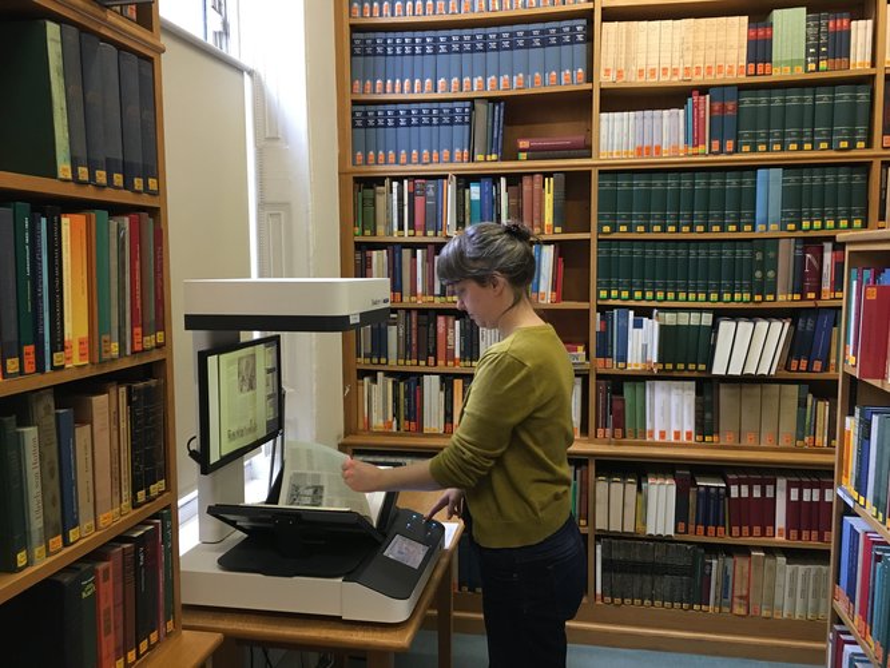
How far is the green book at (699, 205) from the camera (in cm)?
288.1
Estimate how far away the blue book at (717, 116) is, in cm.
284.6
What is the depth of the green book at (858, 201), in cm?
278.3
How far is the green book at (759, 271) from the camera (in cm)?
285.0
